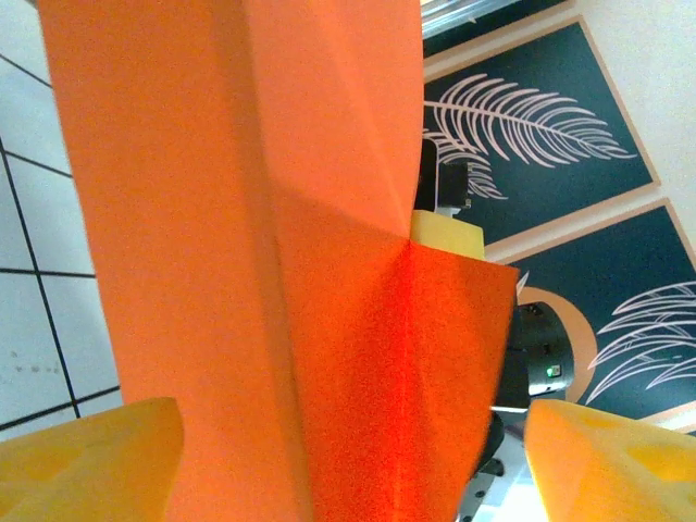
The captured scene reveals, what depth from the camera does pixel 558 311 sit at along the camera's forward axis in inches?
27.98

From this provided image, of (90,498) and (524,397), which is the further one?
(524,397)

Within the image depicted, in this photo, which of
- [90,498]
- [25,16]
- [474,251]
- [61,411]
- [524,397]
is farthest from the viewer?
[25,16]

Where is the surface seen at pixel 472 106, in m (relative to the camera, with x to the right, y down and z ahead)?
(0.225, -0.281, 0.763)

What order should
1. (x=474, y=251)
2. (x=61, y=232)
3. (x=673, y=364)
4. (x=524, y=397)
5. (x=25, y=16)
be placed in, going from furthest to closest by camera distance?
(x=673, y=364) > (x=25, y=16) > (x=61, y=232) > (x=524, y=397) > (x=474, y=251)

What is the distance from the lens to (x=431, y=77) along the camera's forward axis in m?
0.773

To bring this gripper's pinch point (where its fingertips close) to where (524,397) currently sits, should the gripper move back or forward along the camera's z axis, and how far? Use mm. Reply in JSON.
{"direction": "forward", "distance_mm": 76}

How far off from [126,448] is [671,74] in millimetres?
934

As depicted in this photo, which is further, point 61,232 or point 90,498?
point 61,232

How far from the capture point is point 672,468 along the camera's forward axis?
0.237 ft

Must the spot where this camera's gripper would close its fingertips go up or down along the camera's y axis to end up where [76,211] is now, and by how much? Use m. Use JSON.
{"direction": "up", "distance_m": 0.082}

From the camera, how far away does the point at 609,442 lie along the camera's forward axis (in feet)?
0.235

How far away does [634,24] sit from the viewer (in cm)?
72.8

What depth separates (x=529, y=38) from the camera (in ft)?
2.468

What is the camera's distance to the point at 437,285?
0.410 ft

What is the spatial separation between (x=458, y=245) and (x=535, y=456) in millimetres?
66

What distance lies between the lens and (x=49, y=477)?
0.217 ft

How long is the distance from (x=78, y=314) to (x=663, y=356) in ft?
2.669

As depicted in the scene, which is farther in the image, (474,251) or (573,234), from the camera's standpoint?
(573,234)

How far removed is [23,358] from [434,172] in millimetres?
285

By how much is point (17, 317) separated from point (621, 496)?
345 millimetres

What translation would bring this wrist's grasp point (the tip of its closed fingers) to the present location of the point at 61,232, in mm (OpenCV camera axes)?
(-241, -61, 266)

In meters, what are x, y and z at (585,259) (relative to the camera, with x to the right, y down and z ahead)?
(0.398, -0.007, 0.711)

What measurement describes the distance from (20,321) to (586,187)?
78.0 centimetres

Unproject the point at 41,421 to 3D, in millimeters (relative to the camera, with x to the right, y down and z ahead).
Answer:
(-197, 102, 276)

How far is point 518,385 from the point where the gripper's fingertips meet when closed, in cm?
10.4

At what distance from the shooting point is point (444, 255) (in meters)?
0.125
